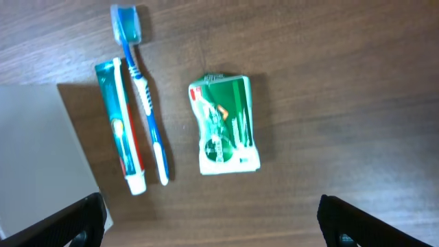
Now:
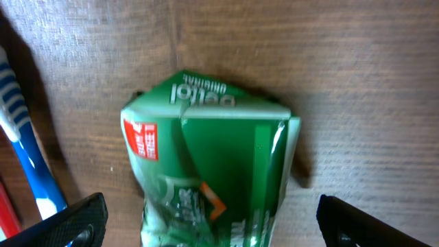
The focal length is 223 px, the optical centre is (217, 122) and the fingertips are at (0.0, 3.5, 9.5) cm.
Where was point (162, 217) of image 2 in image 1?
[206, 125]
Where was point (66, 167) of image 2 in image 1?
[164, 130]
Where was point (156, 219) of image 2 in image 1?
[204, 129]
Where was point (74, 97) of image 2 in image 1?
[168, 95]
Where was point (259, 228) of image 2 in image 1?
[242, 119]
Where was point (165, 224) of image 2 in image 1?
[208, 128]
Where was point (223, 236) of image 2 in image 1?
[229, 126]
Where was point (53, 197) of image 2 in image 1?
[160, 143]
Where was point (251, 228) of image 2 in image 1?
[239, 120]
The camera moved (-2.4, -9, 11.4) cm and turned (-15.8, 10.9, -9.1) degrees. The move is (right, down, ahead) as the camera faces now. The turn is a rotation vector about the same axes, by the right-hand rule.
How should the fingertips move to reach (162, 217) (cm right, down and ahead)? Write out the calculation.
In image 1: (206, 125)
Lens distortion: small
Corrected for the turn = (206, 125) rotated by (15.8, -10.9, 9.1) degrees = (166, 56)
Parallax in y = 56 - 217 = -161 px
Pixels from centre = 56 - 122 = -66 px
Depth = (focal length * move down - pixels from centre * move ahead) / parallax = (223 * (-9) - (-66) * 11.4) / (-161) = (-2007 - (-752.4)) / (-161) = -1254.6 / (-161) = 7.8 cm
Right of the camera = (x - centre x) * depth / focal length = (162 - 217) * 7.8 / 223 = -1.9 cm
Down from the camera = (y - centre y) * depth / focal length = (217 - 122) * 7.8 / 223 = 3.3 cm
Offset = (right, down, depth) - fingertips = (-1.9, 3.3, 7.8) - (0.0, 3.5, 9.5) = (-1.9, -0.2, -1.7) cm
Between the fingers? yes
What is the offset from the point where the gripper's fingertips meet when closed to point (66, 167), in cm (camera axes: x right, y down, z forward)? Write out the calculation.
In image 1: (164, 130)
Lens distortion: small
Corrected for the turn = (164, 130) rotated by (15.8, -10.9, 9.1) degrees = (118, 53)
Parallax in y = 53 - 167 = -114 px
Pixels from centre = 53 - 122 = -69 px
Depth = (focal length * move down - pixels from centre * move ahead) / parallax = (223 * (-9) - (-69) * 11.4) / (-114) = (-2007 - (-786.6)) / (-114) = -1220.4 / (-114) = 10.7 cm
Right of the camera = (x - centre x) * depth / focal length = (66 - 217) * 10.7 / 223 = -7.2 cm
Down from the camera = (y - centre y) * depth / focal length = (167 - 122) * 10.7 / 223 = 2.2 cm
Offset = (right, down, depth) - fingertips = (-7.2, 2.2, 10.7) - (0.0, 3.5, 9.5) = (-7.2, -1.3, 1.2) cm
Between the fingers? no
